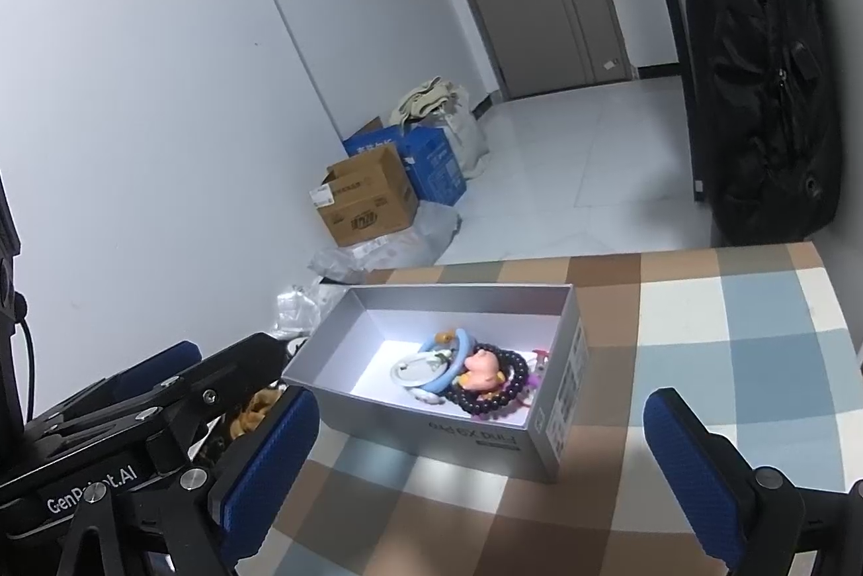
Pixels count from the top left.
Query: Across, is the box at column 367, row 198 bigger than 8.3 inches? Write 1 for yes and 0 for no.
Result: 1
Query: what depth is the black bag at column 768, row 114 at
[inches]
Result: It's about 12.4 inches away.
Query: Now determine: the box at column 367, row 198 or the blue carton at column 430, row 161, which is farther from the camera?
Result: The blue carton is farther.
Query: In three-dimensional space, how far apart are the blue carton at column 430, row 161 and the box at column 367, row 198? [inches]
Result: About 12.3 inches, straight-line.
